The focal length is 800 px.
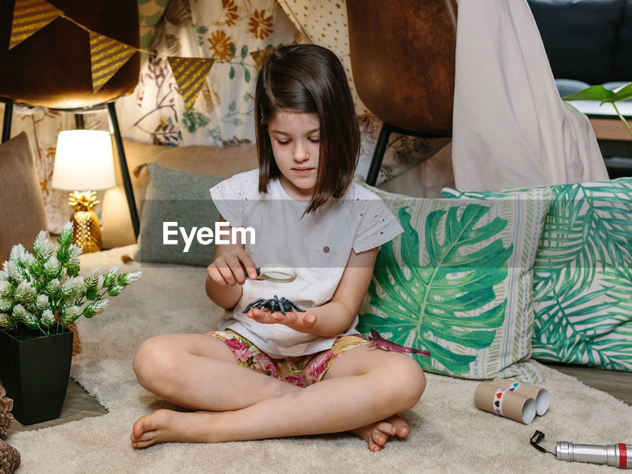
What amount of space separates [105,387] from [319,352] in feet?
1.38

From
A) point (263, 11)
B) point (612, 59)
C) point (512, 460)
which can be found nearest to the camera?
point (512, 460)

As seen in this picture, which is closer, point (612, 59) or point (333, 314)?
point (333, 314)

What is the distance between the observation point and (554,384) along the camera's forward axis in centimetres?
160

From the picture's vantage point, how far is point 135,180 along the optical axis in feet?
8.31

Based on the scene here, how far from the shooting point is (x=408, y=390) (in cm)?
129

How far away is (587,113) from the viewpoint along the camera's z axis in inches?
105

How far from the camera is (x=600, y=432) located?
1391 mm

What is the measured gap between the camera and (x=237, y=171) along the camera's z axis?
2355 millimetres

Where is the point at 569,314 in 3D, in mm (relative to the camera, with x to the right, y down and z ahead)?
(541, 166, 1729)

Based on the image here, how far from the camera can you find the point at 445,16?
182 cm

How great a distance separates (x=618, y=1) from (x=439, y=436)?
3.05 meters

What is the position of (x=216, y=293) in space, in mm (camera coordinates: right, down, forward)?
(-181, 103, 1441)

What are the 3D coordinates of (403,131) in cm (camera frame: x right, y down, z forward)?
(23, -28, 212)

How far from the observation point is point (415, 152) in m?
2.29

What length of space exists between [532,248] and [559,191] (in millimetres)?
166

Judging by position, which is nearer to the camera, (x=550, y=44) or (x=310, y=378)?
(x=310, y=378)

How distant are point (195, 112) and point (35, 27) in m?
0.61

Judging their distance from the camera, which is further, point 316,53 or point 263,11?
point 263,11

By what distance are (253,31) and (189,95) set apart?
0.43 meters

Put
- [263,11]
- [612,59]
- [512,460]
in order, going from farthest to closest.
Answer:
1. [612,59]
2. [263,11]
3. [512,460]

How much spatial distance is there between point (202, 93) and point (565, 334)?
1.39 metres

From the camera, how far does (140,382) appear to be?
135cm
